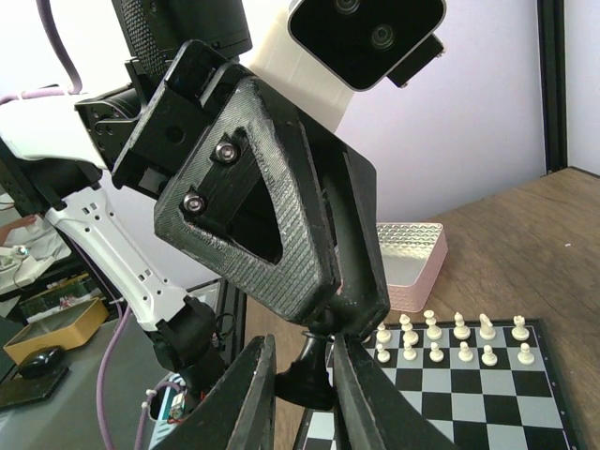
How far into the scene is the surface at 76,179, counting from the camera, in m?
0.428 m
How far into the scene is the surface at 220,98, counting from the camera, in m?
0.127 m
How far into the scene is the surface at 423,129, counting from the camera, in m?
0.749 m
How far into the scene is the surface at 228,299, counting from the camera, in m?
0.744 m
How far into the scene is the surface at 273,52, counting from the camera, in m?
0.146 m
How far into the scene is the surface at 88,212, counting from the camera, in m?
0.437 m
